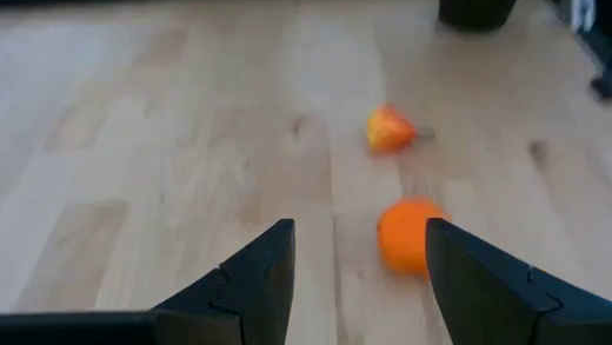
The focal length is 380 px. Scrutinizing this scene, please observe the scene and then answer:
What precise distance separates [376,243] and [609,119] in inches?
8.09

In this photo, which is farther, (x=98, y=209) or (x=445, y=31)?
(x=445, y=31)

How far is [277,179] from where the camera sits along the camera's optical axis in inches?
10.54

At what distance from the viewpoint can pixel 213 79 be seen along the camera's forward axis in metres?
0.34

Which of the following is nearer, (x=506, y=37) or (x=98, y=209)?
(x=98, y=209)

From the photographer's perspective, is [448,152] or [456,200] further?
[448,152]

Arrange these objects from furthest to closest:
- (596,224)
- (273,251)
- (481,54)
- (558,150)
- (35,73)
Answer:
(35,73), (481,54), (558,150), (596,224), (273,251)

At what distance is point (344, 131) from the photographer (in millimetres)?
290

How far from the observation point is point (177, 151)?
0.966ft

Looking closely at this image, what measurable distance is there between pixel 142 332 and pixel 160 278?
0.21 meters

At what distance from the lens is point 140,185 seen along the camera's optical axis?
0.910 ft

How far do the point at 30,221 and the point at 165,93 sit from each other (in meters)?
0.14

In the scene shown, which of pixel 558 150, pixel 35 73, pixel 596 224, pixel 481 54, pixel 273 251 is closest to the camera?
pixel 273 251

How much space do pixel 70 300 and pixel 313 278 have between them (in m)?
0.14

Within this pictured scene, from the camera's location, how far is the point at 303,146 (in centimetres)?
28.4

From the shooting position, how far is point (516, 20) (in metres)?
0.36

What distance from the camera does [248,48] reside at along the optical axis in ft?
1.21

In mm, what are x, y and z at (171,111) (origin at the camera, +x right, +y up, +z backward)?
(-113, 51, -323)

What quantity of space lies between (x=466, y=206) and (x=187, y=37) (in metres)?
0.31

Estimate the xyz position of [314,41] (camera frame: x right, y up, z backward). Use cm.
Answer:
(0.9, 12.7, -36.6)

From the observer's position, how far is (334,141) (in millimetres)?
284

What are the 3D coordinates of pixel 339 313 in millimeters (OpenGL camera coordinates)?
(18, -76, -207)

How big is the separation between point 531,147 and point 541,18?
7.05 inches
